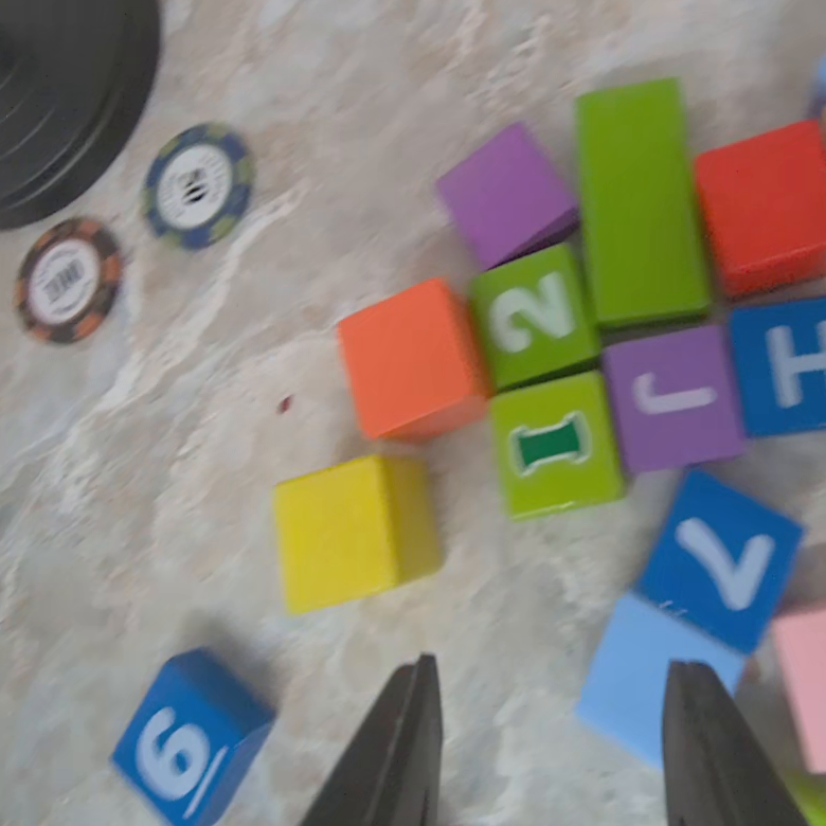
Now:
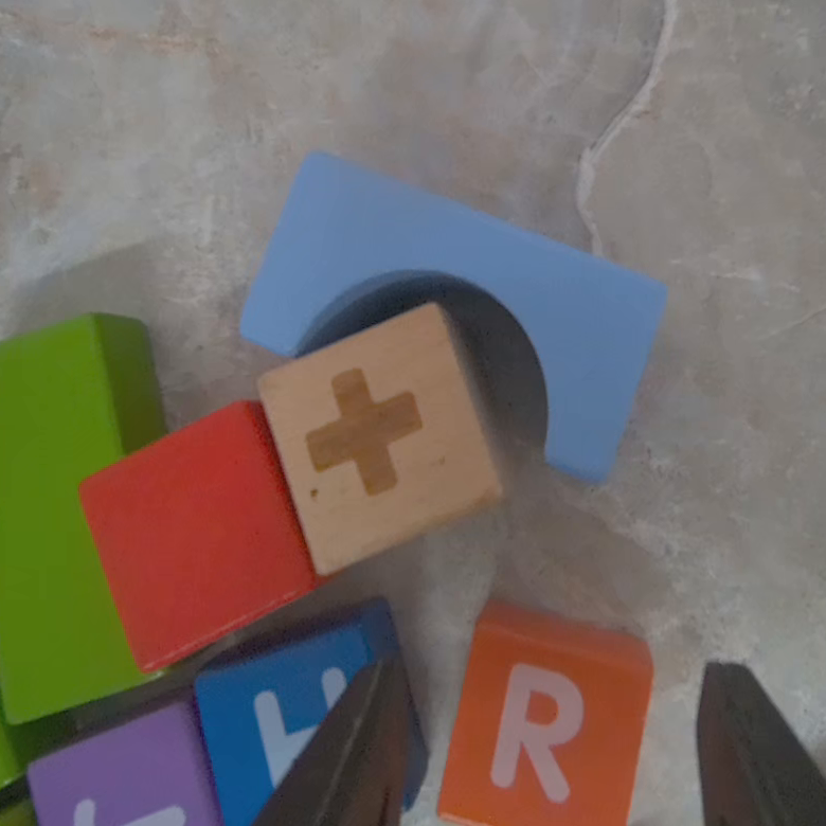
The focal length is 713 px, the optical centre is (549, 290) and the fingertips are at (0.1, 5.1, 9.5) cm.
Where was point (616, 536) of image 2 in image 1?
out of view
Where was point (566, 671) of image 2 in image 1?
out of view
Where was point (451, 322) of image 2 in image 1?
out of view
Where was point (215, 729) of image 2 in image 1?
[740, 344]
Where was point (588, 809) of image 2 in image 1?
out of view
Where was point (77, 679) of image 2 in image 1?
[651, 296]
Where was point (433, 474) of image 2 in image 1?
out of view
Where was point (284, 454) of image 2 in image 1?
out of view
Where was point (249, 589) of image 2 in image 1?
[810, 231]
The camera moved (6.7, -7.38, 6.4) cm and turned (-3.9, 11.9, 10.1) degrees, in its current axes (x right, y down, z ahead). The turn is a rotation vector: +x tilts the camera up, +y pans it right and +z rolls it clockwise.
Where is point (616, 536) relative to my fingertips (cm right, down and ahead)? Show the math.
Match in image 1: out of view, so can't triangulate
Depth ≈ 13.4 cm
Right of the camera ≈ 1.3 cm
Down from the camera ≈ 4.3 cm
Offset = (right, down, depth) - fingertips = (1.3, 4.3, 13.4) - (0.1, 5.1, 9.5) = (1.2, -0.8, 3.9) cm
Between the fingers? no
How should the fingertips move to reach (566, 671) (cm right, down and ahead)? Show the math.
Match in image 1: out of view, so can't triangulate
Depth ≈ 11.7 cm
Right of the camera ≈ 0.3 cm
Down from the camera ≈ 5.8 cm
Offset = (right, down, depth) - fingertips = (0.3, 5.8, 11.7) - (0.1, 5.1, 9.5) = (0.2, 0.7, 2.2) cm
Between the fingers? no
